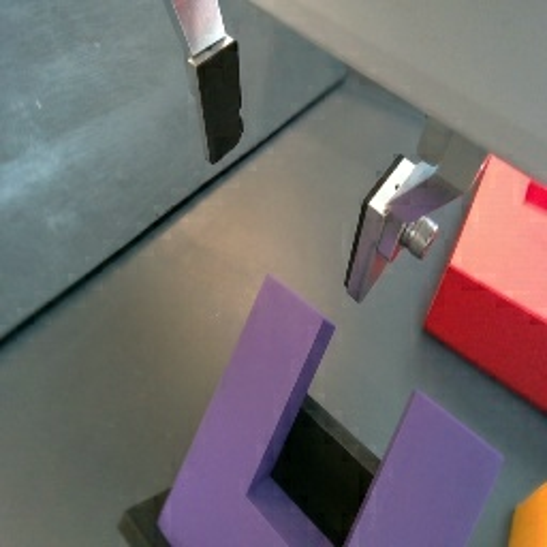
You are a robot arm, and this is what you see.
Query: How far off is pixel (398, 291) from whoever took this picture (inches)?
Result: Around 11 inches.
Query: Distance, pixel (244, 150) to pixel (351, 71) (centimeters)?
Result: The distance is about 25 centimeters.
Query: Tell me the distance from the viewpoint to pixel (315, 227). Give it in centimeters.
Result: About 32 centimeters.
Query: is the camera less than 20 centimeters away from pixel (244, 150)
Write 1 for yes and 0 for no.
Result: 0
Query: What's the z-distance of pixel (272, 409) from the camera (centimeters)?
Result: 14 centimeters from the camera.
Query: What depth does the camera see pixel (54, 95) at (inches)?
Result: Pixel (54, 95) sits about 10 inches away.
